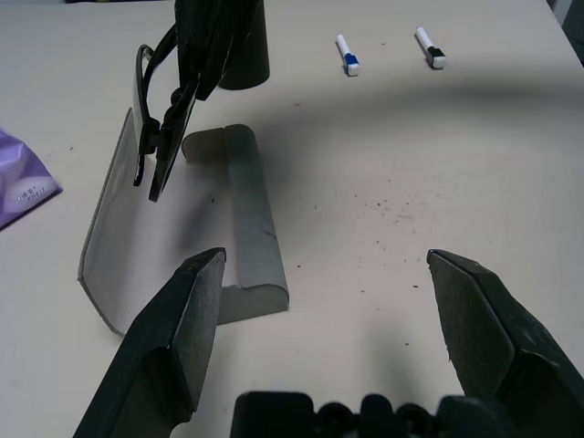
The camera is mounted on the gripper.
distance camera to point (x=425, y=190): 9.1 in.
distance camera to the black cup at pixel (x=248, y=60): 13.8 in.
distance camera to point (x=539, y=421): 2.7 in.
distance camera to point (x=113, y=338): 7.1 in.
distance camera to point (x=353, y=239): 8.2 in.
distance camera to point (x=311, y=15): 21.0 in.
